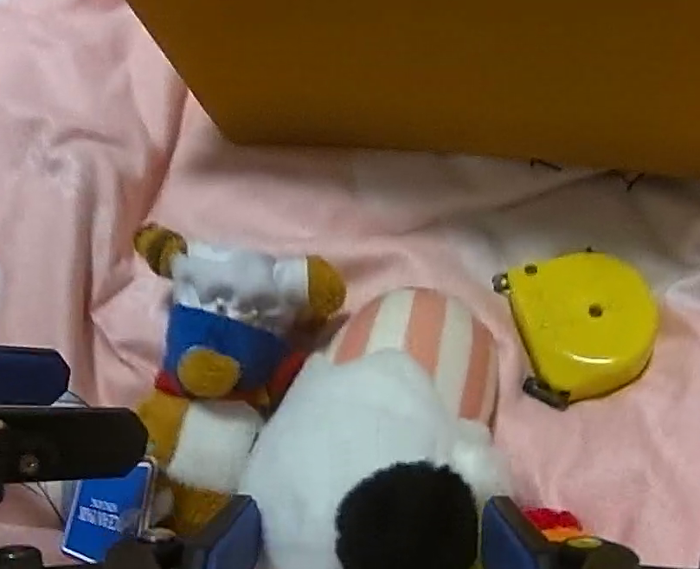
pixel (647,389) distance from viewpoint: 20.5 cm
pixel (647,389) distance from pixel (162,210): 22.6 cm
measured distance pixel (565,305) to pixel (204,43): 17.9 cm
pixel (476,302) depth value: 24.0 cm
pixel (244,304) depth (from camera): 20.6 cm
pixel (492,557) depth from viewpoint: 11.1 cm
